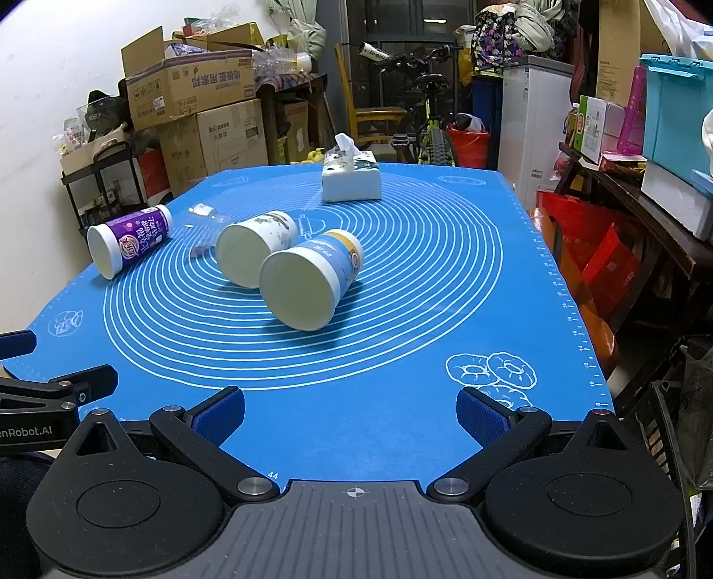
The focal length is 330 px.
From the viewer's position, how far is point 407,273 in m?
0.341

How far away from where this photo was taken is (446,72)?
6.832 ft

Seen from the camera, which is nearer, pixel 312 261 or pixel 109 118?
pixel 312 261

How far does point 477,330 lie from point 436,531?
243 mm

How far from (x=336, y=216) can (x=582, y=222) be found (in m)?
0.919

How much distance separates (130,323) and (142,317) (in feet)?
0.051

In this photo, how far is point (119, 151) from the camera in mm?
927

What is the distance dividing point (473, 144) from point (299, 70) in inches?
47.23

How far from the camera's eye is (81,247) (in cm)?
113.2

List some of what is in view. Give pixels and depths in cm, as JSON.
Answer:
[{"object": "blue-banded cup", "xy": [310, 285], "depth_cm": 25.2}]

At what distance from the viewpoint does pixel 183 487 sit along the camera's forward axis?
51mm

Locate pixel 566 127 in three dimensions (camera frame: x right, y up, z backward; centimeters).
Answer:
(83.6, 73.5, -96.6)

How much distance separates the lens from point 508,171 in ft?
5.222

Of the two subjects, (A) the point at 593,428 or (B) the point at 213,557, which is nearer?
(B) the point at 213,557

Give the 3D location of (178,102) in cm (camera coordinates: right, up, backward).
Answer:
(-59.5, 71.4, -84.3)

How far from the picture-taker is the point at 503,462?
64 millimetres

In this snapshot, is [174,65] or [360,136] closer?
[174,65]

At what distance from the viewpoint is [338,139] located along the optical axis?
1.656ft
